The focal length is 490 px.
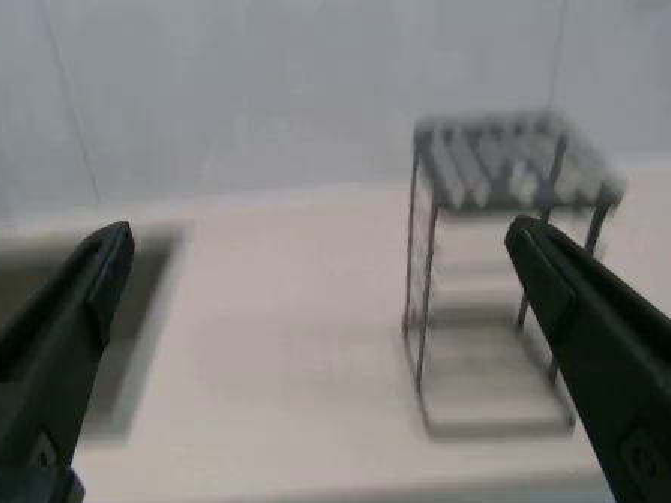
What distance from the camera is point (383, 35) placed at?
779mm

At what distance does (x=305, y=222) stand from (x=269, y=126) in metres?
0.18

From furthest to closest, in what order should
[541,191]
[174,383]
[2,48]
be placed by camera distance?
1. [2,48]
2. [174,383]
3. [541,191]

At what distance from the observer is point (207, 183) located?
0.85 metres

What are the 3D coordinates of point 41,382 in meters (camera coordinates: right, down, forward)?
(-0.047, 0.021, 0.075)

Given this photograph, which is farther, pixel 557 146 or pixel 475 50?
pixel 475 50

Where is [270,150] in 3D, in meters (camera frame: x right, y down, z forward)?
(-0.112, -0.172, 0.841)

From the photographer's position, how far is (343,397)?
1.472 ft

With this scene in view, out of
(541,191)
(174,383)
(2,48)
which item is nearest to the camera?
(541,191)

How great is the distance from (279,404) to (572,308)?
374mm

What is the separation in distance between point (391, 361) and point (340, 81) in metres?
0.50

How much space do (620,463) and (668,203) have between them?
82.9 centimetres

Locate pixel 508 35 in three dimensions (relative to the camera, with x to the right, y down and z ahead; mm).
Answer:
(264, -334, 797)

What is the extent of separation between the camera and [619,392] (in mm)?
92

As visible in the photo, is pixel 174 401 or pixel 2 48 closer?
pixel 174 401

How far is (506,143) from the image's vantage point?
0.40 meters

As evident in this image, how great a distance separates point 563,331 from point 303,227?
666 millimetres

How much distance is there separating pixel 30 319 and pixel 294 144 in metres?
0.78

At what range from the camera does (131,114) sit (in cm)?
78.0

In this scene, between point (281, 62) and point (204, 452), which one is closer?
point (204, 452)

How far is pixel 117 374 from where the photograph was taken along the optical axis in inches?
19.02

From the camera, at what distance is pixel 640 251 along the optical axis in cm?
66.2

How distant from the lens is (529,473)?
0.38 metres
